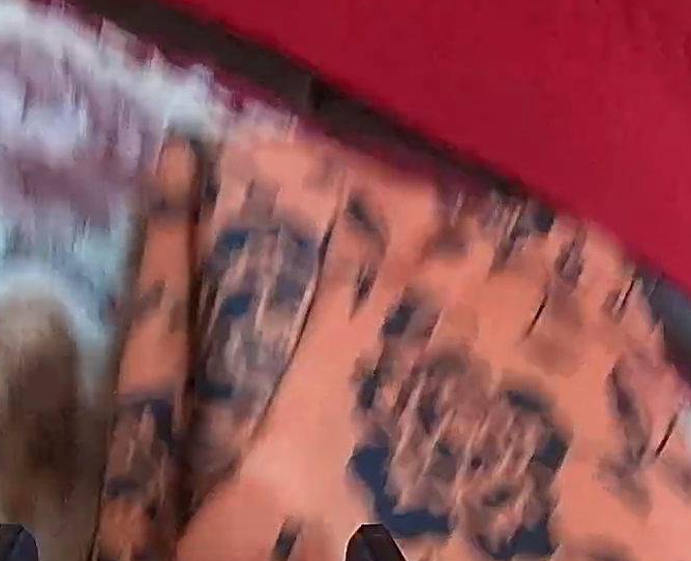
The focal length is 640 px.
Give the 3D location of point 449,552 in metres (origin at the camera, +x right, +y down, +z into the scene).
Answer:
(0.028, 0.066, 0.148)

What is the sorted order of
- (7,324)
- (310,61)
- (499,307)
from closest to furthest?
(7,324)
(499,307)
(310,61)

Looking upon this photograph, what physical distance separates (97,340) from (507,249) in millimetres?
170

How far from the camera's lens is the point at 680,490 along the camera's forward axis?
0.207 meters

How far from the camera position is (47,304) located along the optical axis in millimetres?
189

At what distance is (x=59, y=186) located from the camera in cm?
22.6

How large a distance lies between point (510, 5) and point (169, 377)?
0.437m

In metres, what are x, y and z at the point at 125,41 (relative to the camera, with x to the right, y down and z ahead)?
(-0.123, -0.147, 0.347)

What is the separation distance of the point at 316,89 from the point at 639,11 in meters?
0.315

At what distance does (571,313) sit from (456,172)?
24.1cm

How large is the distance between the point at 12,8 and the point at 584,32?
0.431 m

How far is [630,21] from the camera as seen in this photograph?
49.5 centimetres

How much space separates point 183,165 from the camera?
0.230 m

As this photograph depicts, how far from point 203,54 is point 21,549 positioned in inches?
15.33

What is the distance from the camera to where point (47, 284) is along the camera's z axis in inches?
7.60

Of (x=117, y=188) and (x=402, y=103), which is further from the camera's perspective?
(x=402, y=103)

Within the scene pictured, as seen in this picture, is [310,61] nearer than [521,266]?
No

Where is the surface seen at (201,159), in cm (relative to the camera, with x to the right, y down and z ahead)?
(-5.3, -4.6, 23.4)

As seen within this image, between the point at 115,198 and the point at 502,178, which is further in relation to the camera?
the point at 502,178

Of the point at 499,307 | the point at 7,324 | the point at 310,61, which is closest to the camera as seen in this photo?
the point at 7,324

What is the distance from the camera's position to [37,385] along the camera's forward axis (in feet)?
0.550

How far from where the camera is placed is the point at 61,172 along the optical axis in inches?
9.15

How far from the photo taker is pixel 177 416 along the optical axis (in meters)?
0.150
